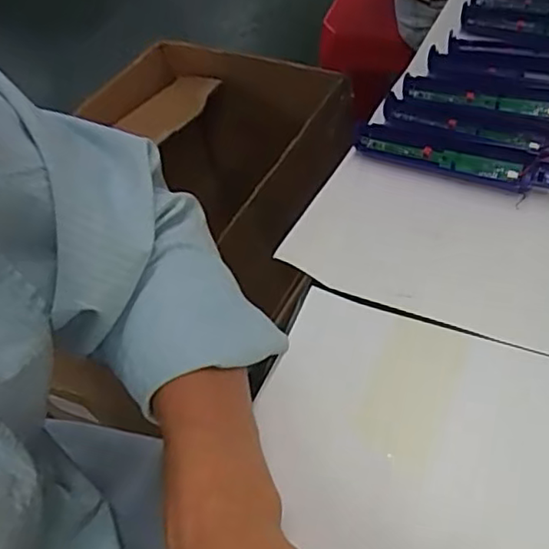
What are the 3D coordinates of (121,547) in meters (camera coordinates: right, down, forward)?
(-0.100, 0.192, 0.435)

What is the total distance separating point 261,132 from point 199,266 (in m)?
0.916

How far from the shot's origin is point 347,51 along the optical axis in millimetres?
1238

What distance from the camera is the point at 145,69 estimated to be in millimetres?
1209

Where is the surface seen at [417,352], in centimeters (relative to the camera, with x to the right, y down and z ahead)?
(10.0, 5.5, 39.3)

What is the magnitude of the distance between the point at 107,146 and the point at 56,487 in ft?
0.713

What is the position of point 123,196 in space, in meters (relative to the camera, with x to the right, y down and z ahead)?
(-0.076, -0.041, 0.362)

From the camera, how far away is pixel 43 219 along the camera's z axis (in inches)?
12.47

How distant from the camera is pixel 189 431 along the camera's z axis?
0.993 feet

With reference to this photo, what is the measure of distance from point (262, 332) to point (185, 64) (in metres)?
0.891

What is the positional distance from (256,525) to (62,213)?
6.88 inches

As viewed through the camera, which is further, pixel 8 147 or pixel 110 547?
pixel 110 547

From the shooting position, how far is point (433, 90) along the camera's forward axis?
54.8cm

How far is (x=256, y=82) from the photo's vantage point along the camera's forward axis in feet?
3.714

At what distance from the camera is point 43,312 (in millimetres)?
340

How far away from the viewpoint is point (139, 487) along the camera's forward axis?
1.619 feet

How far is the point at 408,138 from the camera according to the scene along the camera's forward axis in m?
0.509

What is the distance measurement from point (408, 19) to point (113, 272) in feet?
3.105

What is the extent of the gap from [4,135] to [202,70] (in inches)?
35.72
